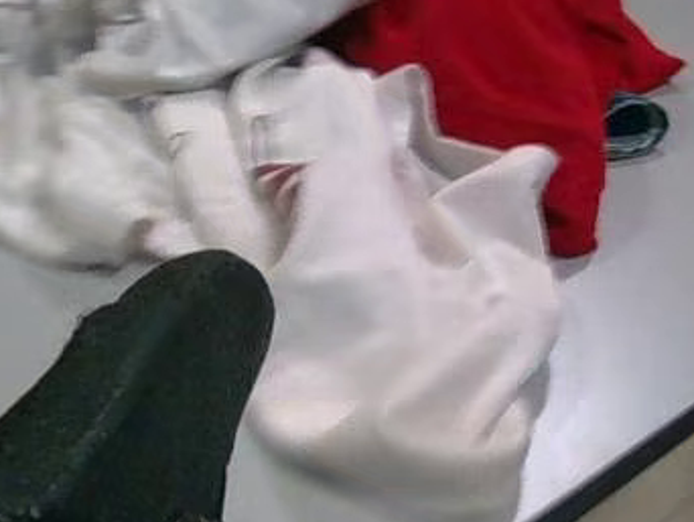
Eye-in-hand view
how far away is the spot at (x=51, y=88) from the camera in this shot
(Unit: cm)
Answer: roughly 38 cm
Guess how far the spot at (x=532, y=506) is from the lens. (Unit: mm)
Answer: roughly 217 mm
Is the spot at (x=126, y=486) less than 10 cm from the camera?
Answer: yes
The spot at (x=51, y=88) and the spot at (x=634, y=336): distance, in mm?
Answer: roughly 268 mm
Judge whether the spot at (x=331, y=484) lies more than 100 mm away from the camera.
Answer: yes
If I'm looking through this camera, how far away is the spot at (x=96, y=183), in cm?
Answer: roughly 32 cm
